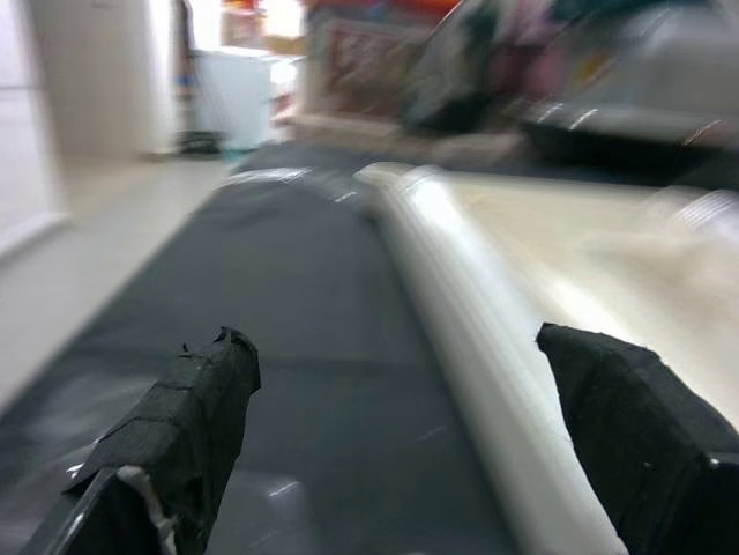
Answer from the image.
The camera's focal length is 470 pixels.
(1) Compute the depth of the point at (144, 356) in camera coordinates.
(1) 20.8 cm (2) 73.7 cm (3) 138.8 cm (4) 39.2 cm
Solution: (1) 20.8 cm
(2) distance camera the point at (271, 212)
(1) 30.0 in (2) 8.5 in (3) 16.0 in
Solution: (3) 16.0 in
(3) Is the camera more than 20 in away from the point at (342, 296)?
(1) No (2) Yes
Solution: (1) No
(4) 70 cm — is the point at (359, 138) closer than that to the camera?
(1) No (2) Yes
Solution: (1) No
